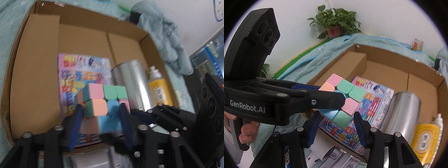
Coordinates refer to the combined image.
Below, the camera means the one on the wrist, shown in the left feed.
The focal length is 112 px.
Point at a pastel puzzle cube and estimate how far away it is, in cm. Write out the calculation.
Position in the image: (101, 105)
Opposite edges: (84, 109), (107, 106)
Size in the image = sqrt((107 - 84)^2 + (109 - 106)^2) = 23 px
Actual size: about 2.4 cm
Depth = focal length * actual size / size in the image = 112 * 2.4 / 23 = 11.7 cm
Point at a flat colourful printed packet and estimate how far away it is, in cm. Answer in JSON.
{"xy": [81, 71], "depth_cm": 23.8}
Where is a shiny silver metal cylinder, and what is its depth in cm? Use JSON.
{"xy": [131, 82], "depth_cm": 24.2}
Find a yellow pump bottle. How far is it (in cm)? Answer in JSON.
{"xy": [159, 89], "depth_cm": 26.9}
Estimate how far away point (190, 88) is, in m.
1.887
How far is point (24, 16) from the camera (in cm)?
27.9
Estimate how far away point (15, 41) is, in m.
0.156
